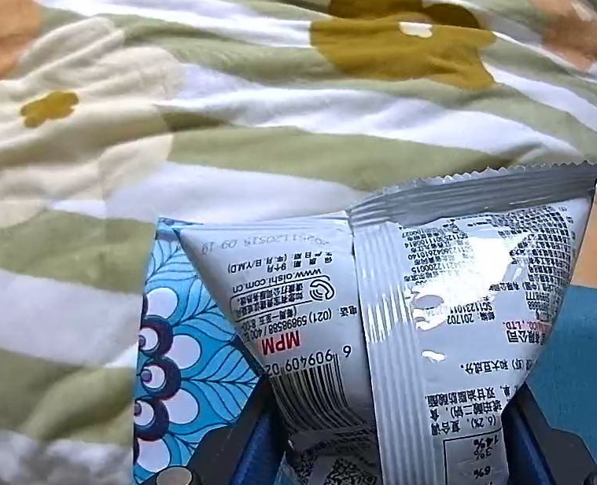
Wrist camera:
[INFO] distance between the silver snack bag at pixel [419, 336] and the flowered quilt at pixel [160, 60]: 48.2 cm
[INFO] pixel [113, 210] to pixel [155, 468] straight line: 29.2 cm
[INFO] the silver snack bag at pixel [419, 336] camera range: 8.9 cm
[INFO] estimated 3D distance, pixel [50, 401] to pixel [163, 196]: 20.4 cm
